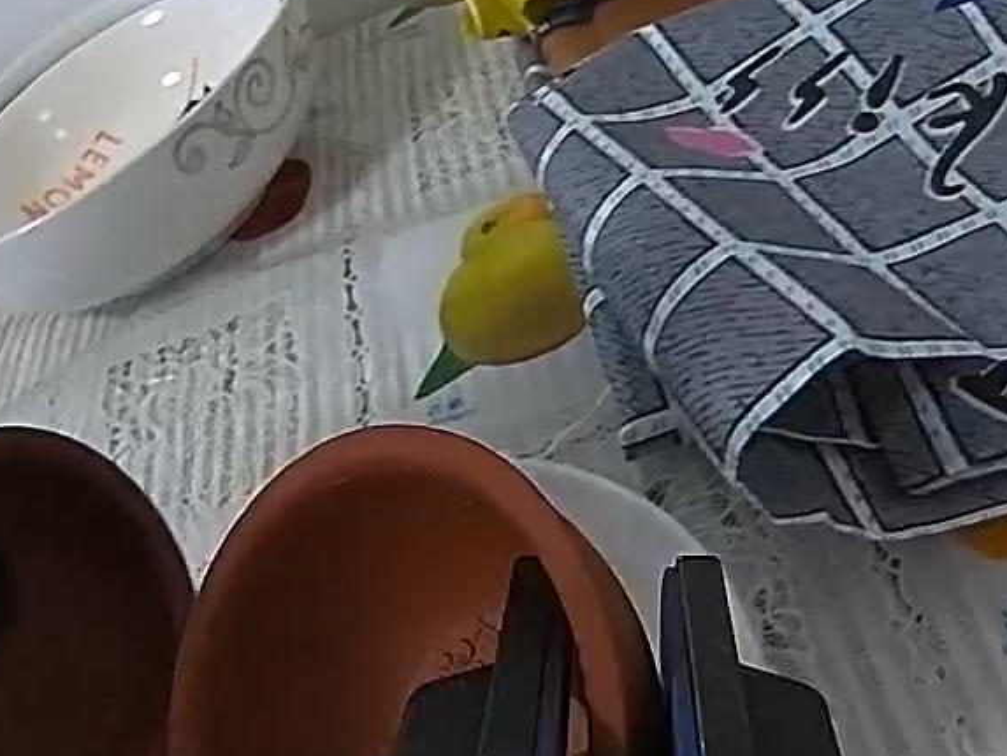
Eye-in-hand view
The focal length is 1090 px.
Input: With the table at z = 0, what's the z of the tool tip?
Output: approx. 10.2cm
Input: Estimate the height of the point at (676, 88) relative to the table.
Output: approx. 4.0cm
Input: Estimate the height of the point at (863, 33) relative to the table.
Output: approx. 4.4cm
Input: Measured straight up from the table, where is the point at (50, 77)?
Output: approx. 5.3cm
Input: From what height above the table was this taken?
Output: approx. 21.6cm
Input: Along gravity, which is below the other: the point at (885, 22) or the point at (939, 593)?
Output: the point at (939, 593)
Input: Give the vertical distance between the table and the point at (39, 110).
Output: approx. 4.5cm
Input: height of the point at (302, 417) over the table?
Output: approx. 0.0cm
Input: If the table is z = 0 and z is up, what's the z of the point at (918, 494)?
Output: approx. 2.0cm
